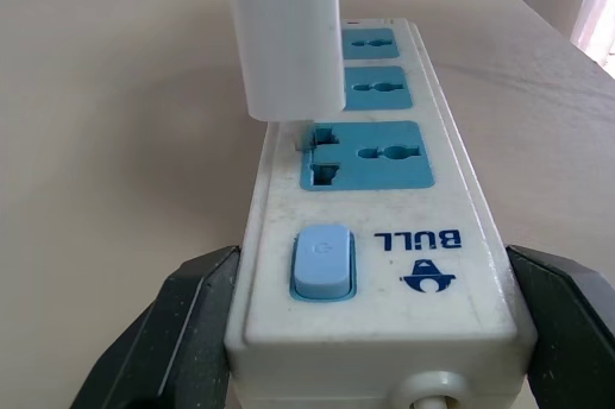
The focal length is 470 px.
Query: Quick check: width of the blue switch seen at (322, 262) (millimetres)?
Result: 11 mm
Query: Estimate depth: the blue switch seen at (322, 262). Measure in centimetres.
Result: 9.1 cm
